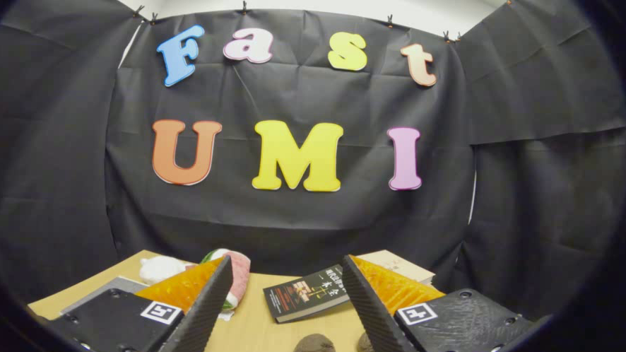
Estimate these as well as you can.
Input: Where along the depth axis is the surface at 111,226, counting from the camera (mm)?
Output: 772mm from the camera.
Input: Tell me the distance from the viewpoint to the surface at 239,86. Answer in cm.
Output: Close to 85.3cm.
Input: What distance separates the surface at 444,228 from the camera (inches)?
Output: Estimated at 37.9in.
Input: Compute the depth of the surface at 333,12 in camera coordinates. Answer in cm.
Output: It's about 88.8cm away.
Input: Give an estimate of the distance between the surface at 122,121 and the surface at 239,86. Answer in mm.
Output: approx 608mm
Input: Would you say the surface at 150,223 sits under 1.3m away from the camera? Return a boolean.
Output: True
